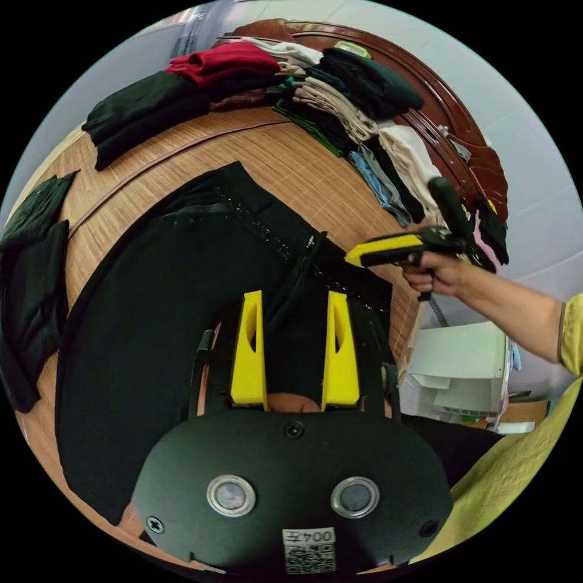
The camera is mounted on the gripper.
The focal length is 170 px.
The real-world distance between the spot at <322, 432> and the spot at <266, 435> is approximately 1.8 cm.
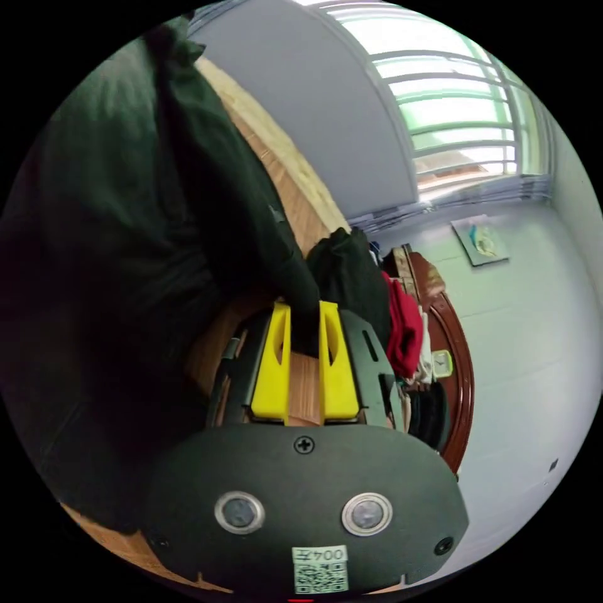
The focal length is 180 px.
The real-world distance between the spot at <271, 460> and the spot at <265, 454> is approximately 0.3 cm.
